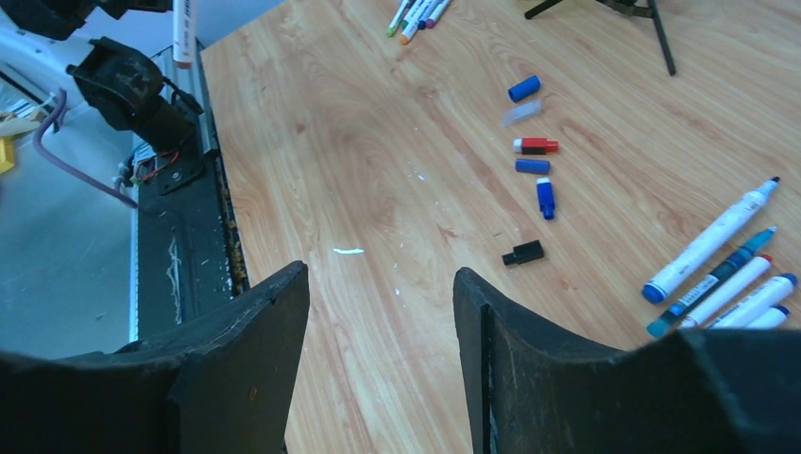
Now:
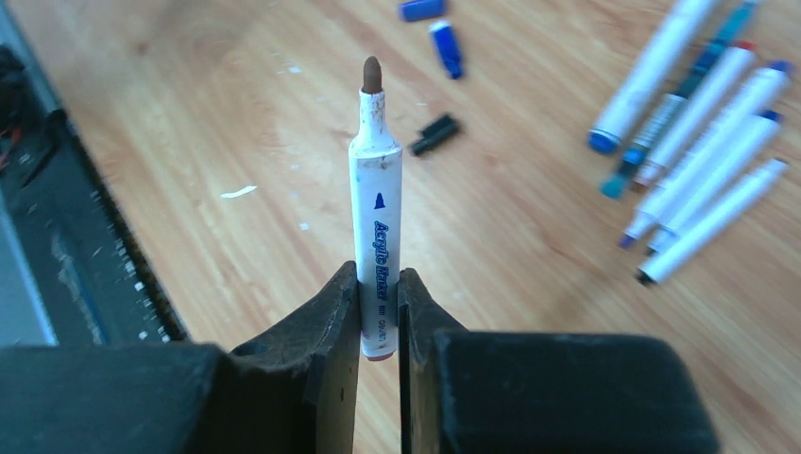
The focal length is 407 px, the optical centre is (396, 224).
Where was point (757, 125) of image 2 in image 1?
[770, 312]
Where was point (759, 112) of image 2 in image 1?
[773, 304]
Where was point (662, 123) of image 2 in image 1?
[701, 292]
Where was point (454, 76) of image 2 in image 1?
[546, 217]
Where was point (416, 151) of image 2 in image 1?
[505, 262]
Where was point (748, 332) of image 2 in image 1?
out of view
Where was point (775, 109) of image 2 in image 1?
[783, 304]
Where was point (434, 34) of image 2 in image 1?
[536, 185]
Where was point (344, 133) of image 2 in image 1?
[449, 233]
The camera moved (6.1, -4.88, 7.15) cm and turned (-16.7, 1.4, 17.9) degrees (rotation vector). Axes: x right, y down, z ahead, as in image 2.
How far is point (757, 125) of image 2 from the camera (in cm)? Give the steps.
Match in image 1: (770, 312)
Lens distortion: small
Corrected for the turn = (770, 312) rotated by (16.7, -1.4, -17.9) degrees = (750, 76)
Shift in y = 76 - 125 = -49 px
Pixels from centre = 76 - 224 = -148 px
Depth = (focal length × move down - pixels from centre × move ahead) / shift = (407 × (-4.88) - (-148) × 7.15) / (-49) = (-1986.16 - (-1058.2)) / (-49) = -927.96 / (-49) = 18.9 cm
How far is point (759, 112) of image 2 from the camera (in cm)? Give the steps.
Match in image 1: (773, 304)
Lens distortion: small
Corrected for the turn = (773, 304) rotated by (16.7, -1.4, -17.9) degrees = (753, 67)
Shift in y = 67 - 112 = -45 px
Pixels from centre = 67 - 224 = -157 px
Depth = (focal length × move down - pixels from centre × move ahead) / shift = (407 × (-4.88) - (-157) × 7.15) / (-45) = (-1986.16 - (-1122.55)) / (-45) = -863.61 / (-45) = 19.2 cm
